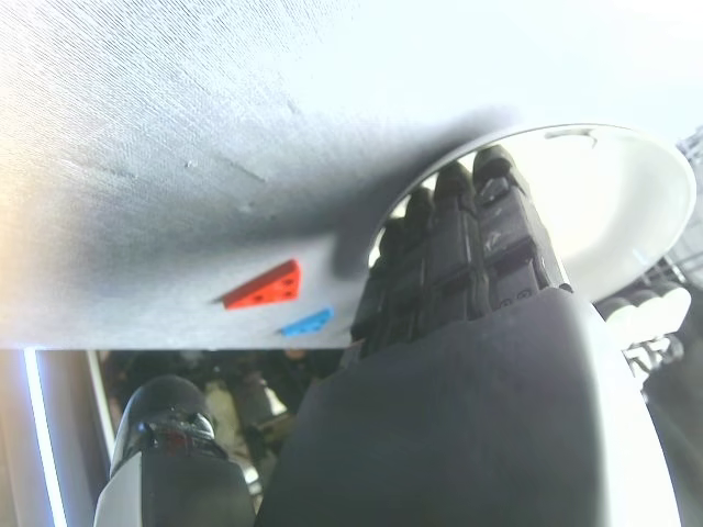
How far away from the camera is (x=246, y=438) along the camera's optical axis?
7.316 feet

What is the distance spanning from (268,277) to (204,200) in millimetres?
86

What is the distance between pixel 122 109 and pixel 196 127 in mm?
19

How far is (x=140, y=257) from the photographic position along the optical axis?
0.488ft

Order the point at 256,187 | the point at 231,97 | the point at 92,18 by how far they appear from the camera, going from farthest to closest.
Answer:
the point at 256,187 > the point at 231,97 > the point at 92,18

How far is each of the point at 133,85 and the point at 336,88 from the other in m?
0.055

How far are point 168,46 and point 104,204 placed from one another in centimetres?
6.0

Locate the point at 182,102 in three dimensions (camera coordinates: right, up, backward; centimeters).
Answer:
(-5.1, 4.7, -9.5)

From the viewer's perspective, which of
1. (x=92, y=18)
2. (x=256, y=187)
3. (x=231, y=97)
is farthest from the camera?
(x=256, y=187)

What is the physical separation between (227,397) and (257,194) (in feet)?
8.052

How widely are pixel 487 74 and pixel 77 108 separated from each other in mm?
131

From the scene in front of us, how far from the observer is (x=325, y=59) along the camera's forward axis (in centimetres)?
10.2

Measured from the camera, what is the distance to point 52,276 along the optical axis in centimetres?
13.5

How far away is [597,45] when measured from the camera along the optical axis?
150 mm

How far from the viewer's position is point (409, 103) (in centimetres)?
13.4

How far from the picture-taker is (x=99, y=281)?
0.152 m

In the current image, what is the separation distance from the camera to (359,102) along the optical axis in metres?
0.123

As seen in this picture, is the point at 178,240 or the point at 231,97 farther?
the point at 178,240

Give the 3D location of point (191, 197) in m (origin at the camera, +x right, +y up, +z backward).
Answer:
(-0.066, 0.030, -0.130)

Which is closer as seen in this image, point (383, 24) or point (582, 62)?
point (383, 24)

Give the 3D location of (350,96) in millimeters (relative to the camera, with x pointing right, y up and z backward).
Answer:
(-8, 61, -118)

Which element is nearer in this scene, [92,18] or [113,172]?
[92,18]

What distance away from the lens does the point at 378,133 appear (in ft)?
0.466
